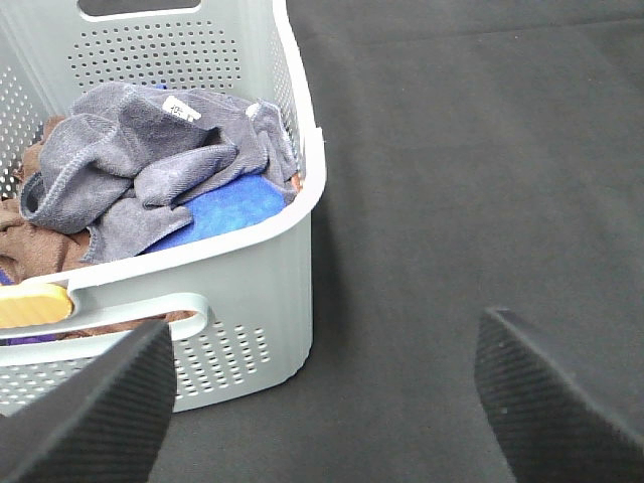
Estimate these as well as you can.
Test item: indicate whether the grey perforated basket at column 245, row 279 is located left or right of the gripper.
left
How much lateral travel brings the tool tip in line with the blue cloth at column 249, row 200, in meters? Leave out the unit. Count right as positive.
-0.055
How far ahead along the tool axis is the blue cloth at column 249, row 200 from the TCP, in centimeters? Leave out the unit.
28.8
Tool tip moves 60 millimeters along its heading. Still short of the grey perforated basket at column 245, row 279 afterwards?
Yes
